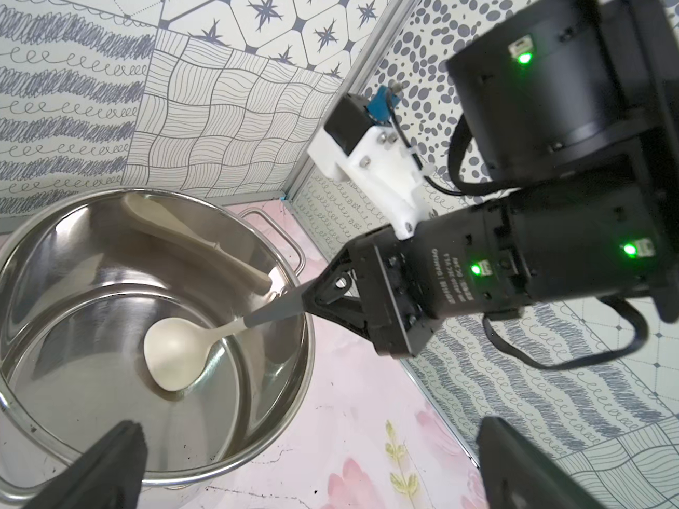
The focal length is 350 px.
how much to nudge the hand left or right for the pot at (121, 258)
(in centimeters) Left 22.2 centimeters.
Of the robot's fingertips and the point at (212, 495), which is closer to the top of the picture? The robot's fingertips.
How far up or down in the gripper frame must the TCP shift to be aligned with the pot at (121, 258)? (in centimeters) Down 11.5 centimeters.
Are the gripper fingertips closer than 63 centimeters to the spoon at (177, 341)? Yep.
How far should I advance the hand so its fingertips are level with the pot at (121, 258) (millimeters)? 296 millimeters.
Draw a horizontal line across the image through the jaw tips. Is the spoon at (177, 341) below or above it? Above.
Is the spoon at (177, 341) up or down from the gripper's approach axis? Down.
